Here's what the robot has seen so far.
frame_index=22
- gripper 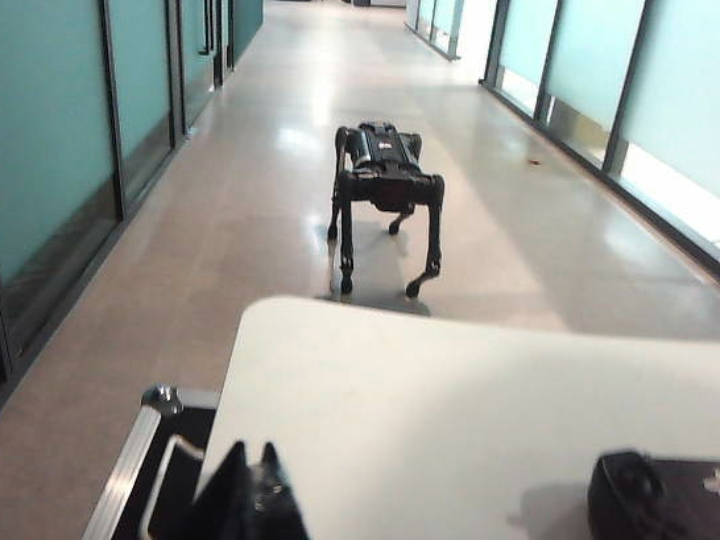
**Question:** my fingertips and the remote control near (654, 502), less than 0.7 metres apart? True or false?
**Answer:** True.

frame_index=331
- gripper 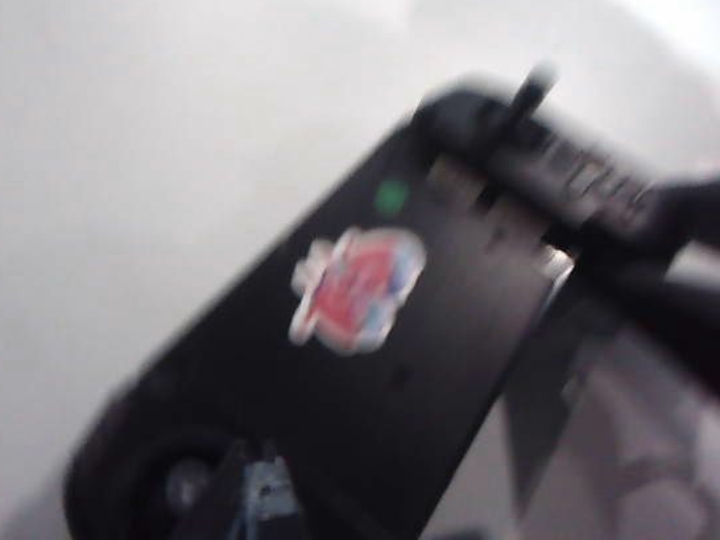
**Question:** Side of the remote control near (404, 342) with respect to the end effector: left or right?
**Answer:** Right.

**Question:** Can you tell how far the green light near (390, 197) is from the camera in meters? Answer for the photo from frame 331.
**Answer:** 0.209 metres.

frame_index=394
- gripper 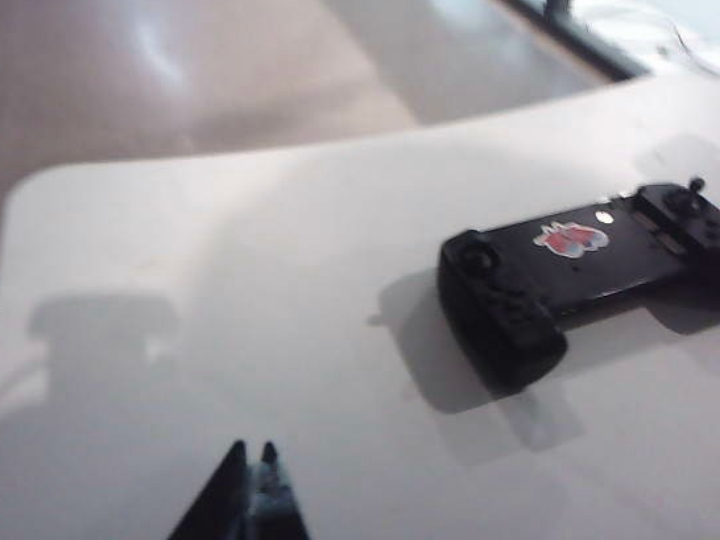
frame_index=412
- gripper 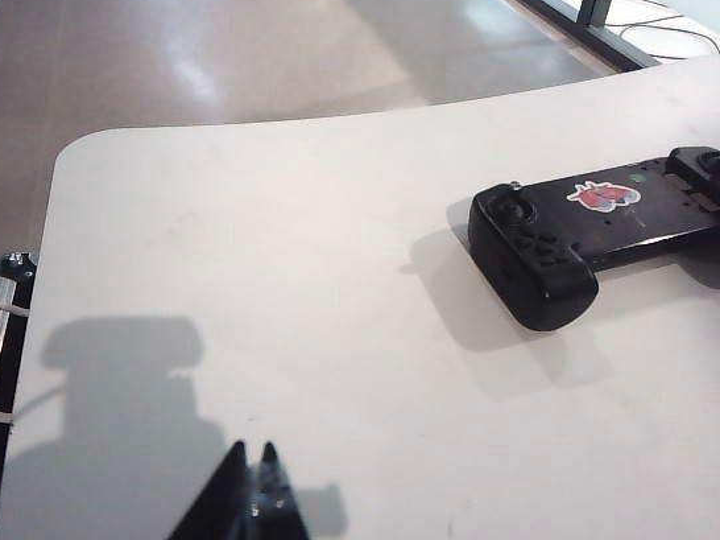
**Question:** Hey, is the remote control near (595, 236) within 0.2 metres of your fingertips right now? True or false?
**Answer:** False.

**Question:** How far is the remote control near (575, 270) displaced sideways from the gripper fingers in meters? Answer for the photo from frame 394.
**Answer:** Right 0.186 metres.

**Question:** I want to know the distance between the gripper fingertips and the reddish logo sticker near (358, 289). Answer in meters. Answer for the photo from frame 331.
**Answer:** 0.096 metres.

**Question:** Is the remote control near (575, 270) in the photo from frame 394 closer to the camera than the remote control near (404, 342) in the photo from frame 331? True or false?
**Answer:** False.

